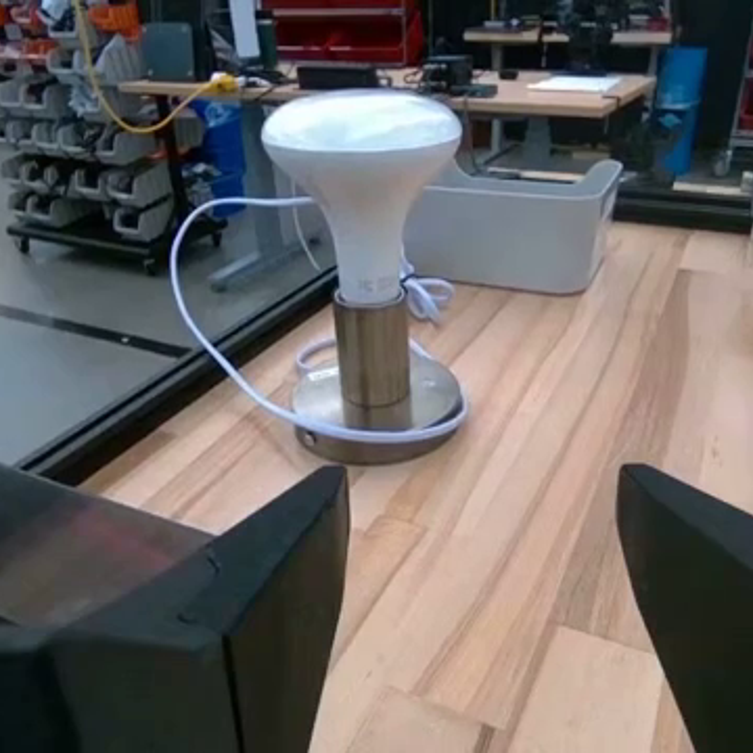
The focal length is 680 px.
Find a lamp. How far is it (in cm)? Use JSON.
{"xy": [364, 145], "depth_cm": 29.2}
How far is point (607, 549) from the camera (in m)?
0.31
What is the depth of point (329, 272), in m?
0.57
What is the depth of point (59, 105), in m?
2.84
